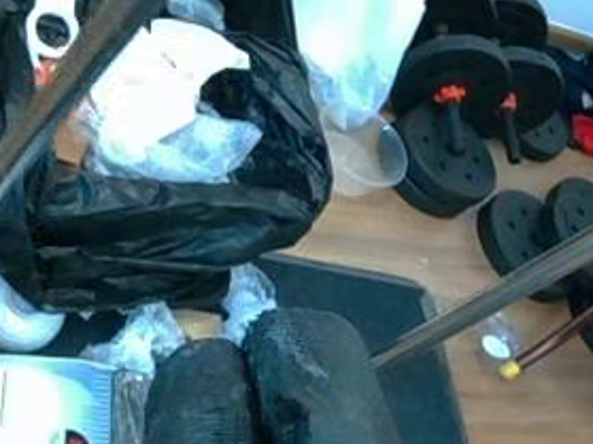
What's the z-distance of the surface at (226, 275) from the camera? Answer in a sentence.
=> Along the camera's viewing axis, the surface at (226, 275) is 39.4 inches out.
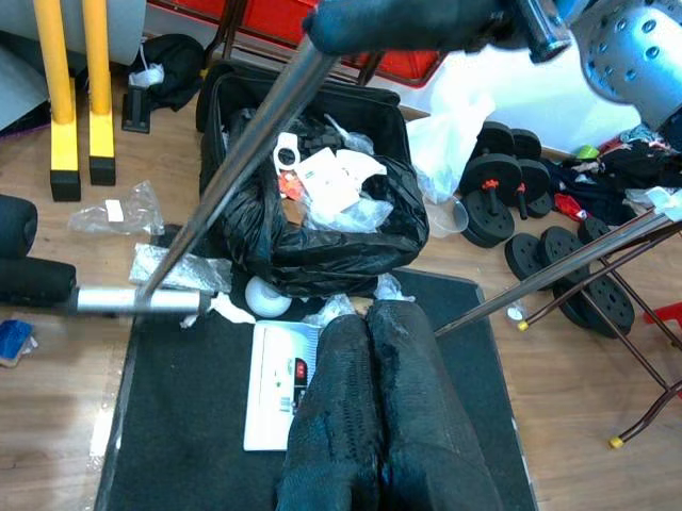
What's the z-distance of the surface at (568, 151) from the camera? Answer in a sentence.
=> Along the camera's viewing axis, the surface at (568, 151) is 67.4 inches out.
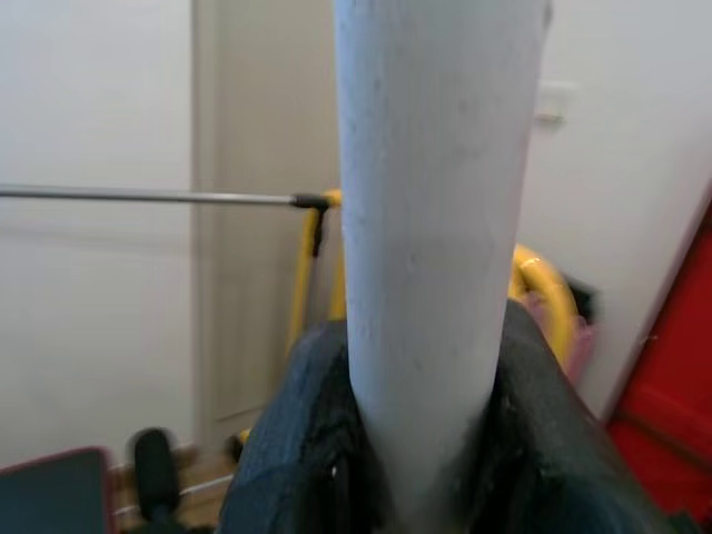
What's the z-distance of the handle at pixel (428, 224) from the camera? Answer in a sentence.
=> Along the camera's viewing axis, the handle at pixel (428, 224) is 2.2 inches out.
